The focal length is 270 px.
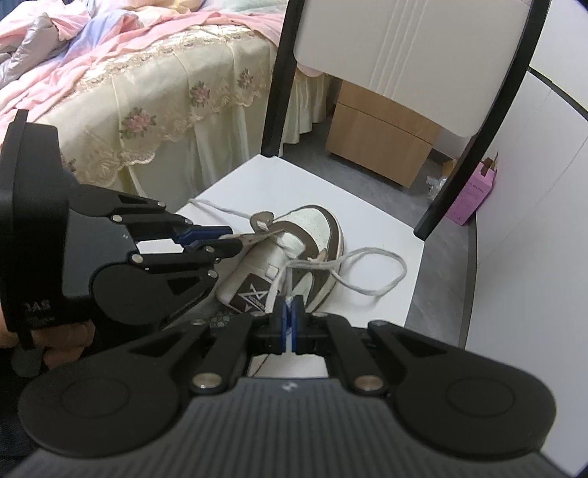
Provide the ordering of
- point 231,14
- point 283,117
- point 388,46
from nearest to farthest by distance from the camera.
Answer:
point 388,46 → point 283,117 → point 231,14

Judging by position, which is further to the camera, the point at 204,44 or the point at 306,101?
the point at 306,101

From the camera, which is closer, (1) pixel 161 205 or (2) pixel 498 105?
(1) pixel 161 205

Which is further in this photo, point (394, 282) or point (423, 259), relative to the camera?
point (423, 259)

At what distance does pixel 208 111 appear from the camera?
1.712ft

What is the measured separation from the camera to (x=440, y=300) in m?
0.819

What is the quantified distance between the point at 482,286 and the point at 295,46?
85.5 cm

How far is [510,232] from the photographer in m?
0.656

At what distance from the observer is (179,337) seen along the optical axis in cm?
8.1

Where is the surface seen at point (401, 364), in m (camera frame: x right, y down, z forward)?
(0.029, 0.033, 0.060)

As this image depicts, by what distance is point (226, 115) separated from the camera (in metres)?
0.592

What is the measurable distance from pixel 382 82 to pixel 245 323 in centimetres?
36.9

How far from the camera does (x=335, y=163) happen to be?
3.815 feet

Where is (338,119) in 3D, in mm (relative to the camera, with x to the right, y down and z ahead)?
(199, -462, 1003)

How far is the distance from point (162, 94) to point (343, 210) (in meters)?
0.378

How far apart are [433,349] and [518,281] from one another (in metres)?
0.743

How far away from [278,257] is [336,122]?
899 millimetres

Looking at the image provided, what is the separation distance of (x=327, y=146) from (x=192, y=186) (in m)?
0.712

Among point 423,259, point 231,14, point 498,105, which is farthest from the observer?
point 423,259

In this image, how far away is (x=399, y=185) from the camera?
1.137 meters

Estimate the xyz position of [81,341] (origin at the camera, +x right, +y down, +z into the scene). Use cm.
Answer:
(-11.9, 6.1, 11.6)

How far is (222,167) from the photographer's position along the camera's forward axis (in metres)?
0.668

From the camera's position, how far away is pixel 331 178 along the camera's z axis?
1100 millimetres
